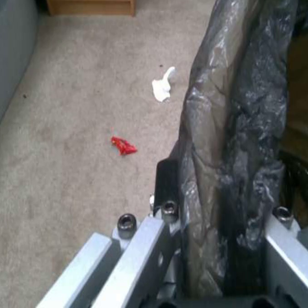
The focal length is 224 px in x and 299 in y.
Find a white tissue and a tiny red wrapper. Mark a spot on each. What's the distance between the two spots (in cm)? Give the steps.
White tissue: at (163, 84), depth ≈ 80.7 cm
Tiny red wrapper: at (123, 145), depth ≈ 68.9 cm
Offset across the image ≈ 20.6 cm
Depth offset = 80.7 − 68.9 = 11.8 cm
Total distance = √(offset across the image² + depth offset²) = √(20.6² + 11.8²) = 23.7 cm
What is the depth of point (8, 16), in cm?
72.6
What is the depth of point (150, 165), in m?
0.662
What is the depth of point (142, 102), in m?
0.794
